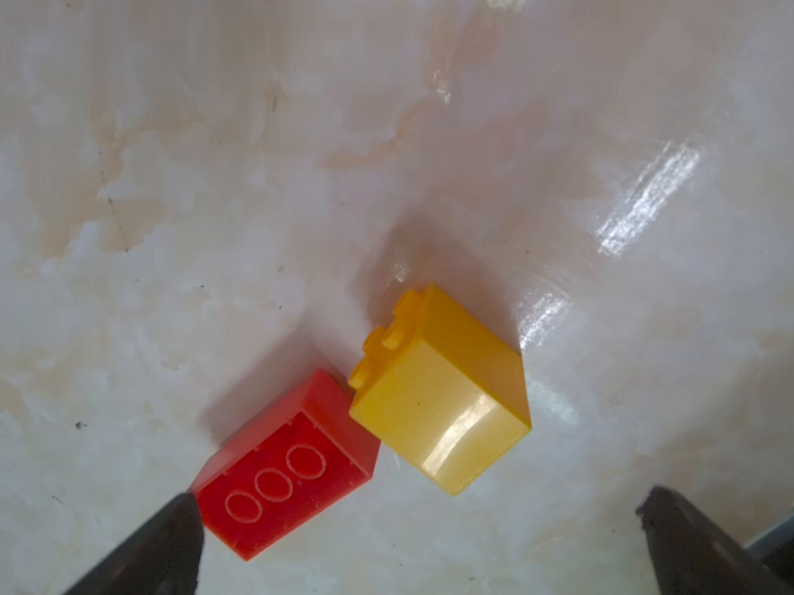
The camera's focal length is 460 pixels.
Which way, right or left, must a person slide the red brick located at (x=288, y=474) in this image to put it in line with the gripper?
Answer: Right.
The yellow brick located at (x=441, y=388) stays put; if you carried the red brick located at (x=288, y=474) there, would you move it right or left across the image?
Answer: Right.
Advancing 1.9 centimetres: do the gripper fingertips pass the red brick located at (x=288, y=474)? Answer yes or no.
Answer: No.
